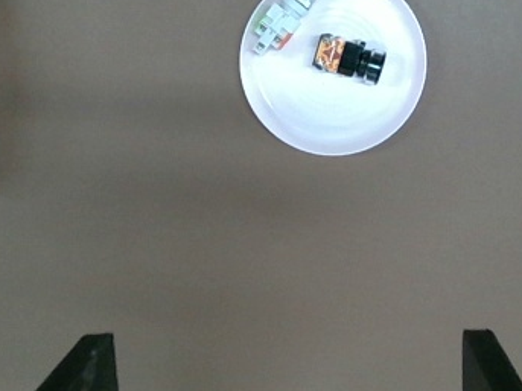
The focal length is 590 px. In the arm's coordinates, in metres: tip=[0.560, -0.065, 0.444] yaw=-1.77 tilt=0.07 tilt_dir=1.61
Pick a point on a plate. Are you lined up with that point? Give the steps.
Plate: at (329, 114)
Going straight down, the gripper lands at: (341, 129)
Error right in the picture ~ -0.013 m
Error up in the picture ~ 0.015 m
Picture right, in the arm's axes = (cos(yaw), sin(yaw)) = (cos(-1.77), sin(-1.77)) = (-0.198, -0.980)
Picture up, in the arm's axes = (-sin(yaw), cos(yaw)) = (0.980, -0.198)
Move = error right * picture right + error up * picture up = -0.013 * (-0.198, -0.980) + 0.015 * (0.980, -0.198) = (0.017, 0.010) m
New position = tip + move = (0.560, -0.065) + (0.017, 0.010) = (0.577, -0.055) m
Distance to move = sqrt(0.017**2 + 0.010**2) = 0.01972 m
Lined up (within 0.02 m)? 0.01972 < 0.02, so yes
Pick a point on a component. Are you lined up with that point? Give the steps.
Component: at (274, 28)
Going straight down, the gripper lands at: (341, 129)
Error right in the picture ~ -0.062 m
Error up in the picture ~ 0.102 m
Picture right, in the arm's axes = (cos(yaw), sin(yaw)) = (cos(-1.77), sin(-1.77)) = (-0.198, -0.980)
Picture up, in the arm's axes = (-sin(yaw), cos(yaw)) = (0.980, -0.198)
Move = error right * picture right + error up * picture up = -0.062 * (-0.198, -0.980) + 0.102 * (0.980, -0.198) = (0.112, 0.041) m
New position = tip + move = (0.560, -0.065) + (0.112, 0.041) = (0.672, -0.024) m
Distance to move = sqrt(0.112**2 + 0.041**2) = 0.119 m
Lined up (within 0.02 m)? 0.119 >= 0.02, so no
